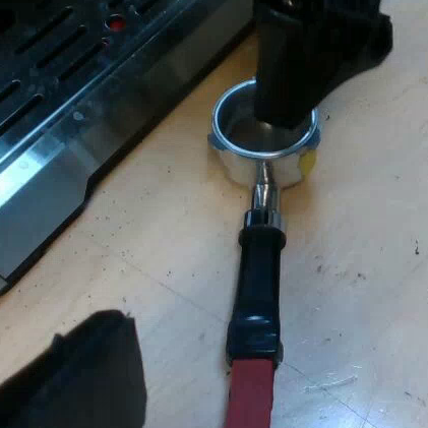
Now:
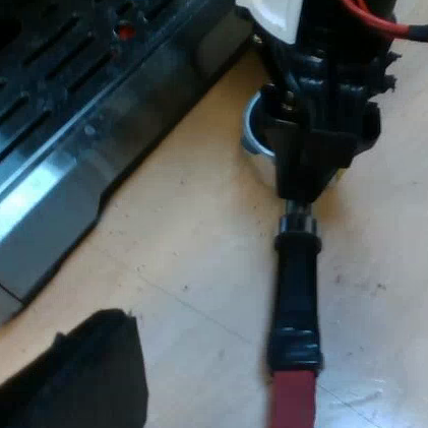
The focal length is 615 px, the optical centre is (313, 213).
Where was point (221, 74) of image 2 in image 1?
[211, 69]
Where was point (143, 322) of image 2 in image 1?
[128, 307]
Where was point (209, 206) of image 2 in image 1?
[195, 196]
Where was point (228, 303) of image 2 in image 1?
[210, 289]
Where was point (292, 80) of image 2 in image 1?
moved
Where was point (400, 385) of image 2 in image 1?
[375, 372]
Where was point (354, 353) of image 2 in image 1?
[332, 339]
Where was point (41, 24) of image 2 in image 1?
[35, 15]
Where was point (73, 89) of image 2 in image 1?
[64, 78]
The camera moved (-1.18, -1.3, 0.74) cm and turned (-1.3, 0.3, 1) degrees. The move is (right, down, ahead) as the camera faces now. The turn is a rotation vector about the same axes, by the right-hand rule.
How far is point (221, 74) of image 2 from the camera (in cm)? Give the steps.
Same point in image 1: (211, 69)
Lens distortion: small
Without the rotation = (211, 69) rotated by (1.3, -0.3, -1) degrees = (204, 56)
Shift in y = 56 − 74 = -18 px
Pixels from centre = 56 − 213 = -157 px
Depth = (focal length × move down − pixels from centre × move ahead) ÷ shift = (615 × (-1.3) − (-157) × 0.74) ÷ (-18) = (-799.5 − (-116.18)) ÷ (-18) = -683.32 ÷ (-18) = 38.0 cm
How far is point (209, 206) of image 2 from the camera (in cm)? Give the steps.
Same point in image 1: (195, 196)
Lens distortion: small
Without the rotation = (195, 196) rotated by (1.3, -0.3, -1) degrees = (191, 184)
Shift in y = 184 − 206 = -22 px
Pixels from centre = 184 − 213 = -29 px
Depth = (focal length × move down − pixels from centre × move ahead) ÷ shift = (615 × (-1.3) − (-29) × 0.74) ÷ (-22) = (-799.5 − (-21.46)) ÷ (-22) = -778.04 ÷ (-22) = 35.4 cm
